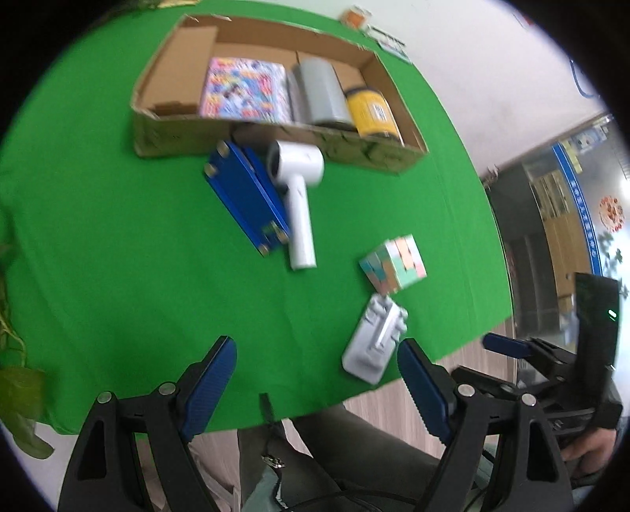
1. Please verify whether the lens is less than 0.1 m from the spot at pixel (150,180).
no
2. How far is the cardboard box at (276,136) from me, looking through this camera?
0.257 m
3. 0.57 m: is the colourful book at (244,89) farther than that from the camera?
no
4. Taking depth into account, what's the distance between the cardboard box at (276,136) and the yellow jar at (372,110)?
0.147 m
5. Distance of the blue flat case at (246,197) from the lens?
0.244 m
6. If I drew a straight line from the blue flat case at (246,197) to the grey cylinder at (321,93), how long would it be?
0.178 m
